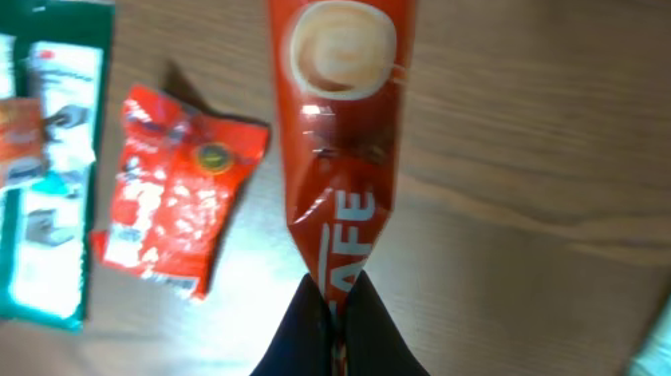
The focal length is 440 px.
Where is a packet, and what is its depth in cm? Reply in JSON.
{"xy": [193, 153], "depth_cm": 34.0}
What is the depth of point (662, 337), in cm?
34.0
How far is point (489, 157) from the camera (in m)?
0.347
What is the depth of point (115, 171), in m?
0.388
